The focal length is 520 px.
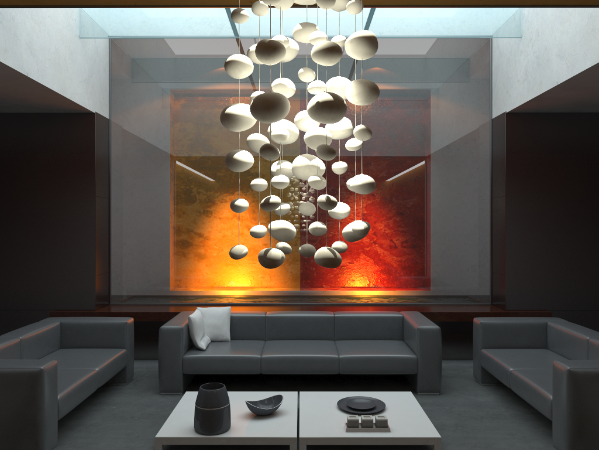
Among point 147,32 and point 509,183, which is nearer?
point 147,32

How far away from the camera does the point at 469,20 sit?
584 centimetres

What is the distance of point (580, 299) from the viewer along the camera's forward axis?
6.28m

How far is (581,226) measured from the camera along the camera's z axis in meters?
6.28

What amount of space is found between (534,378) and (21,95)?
18.5ft

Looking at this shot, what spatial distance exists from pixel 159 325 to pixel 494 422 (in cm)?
389

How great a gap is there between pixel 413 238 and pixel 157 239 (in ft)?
11.0

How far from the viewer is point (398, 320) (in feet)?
18.6

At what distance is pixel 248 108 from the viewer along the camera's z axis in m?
2.12

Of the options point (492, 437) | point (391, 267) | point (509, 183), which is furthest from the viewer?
point (391, 267)

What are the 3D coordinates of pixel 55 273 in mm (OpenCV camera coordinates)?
(-2963, 585, 6293)

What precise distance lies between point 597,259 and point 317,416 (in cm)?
427

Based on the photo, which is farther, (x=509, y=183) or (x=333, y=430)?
(x=509, y=183)

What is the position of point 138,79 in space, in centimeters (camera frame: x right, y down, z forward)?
(-210, -189, 678)

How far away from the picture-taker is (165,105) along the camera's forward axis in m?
6.77

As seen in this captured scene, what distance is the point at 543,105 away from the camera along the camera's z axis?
5.90m

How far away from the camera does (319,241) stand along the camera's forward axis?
22.2 ft

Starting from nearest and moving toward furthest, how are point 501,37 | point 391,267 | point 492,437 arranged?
1. point 492,437
2. point 501,37
3. point 391,267

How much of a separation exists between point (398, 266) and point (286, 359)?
2.39 m

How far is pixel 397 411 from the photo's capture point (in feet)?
13.6

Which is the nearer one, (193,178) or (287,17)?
(287,17)

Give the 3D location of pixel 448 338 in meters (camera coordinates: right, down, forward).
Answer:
(1.81, 1.38, 6.30)

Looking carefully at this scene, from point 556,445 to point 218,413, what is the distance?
2427 millimetres
